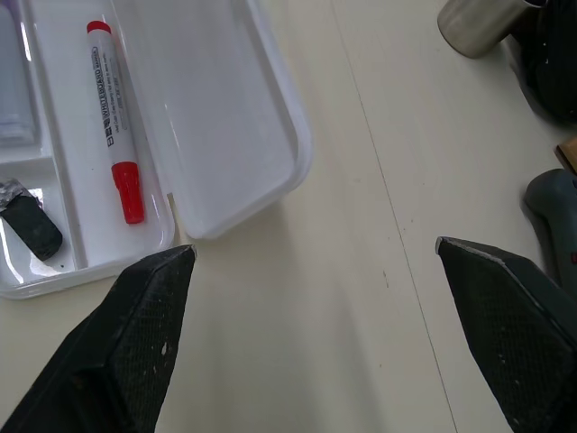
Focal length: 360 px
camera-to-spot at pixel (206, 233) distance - 0.176 m.
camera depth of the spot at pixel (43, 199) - 0.177 m.
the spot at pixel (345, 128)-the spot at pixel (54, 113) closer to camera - The spot at pixel (54, 113).
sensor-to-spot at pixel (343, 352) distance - 0.217 m.
